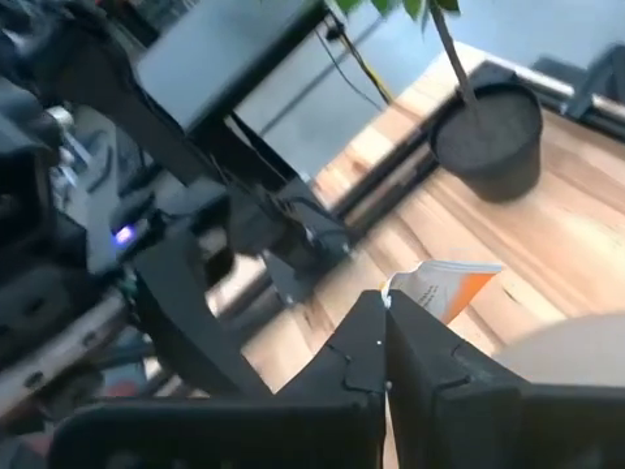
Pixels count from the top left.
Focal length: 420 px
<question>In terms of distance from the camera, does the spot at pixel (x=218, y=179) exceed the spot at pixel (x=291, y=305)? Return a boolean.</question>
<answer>False</answer>
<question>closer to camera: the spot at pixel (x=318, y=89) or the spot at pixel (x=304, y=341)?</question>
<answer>The spot at pixel (x=304, y=341).</answer>
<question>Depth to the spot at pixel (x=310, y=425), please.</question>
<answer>0.035 metres.</answer>
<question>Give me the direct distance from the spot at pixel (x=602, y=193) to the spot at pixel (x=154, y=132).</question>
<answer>0.475 metres.</answer>
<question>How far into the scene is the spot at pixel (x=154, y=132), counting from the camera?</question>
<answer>0.454 metres.</answer>
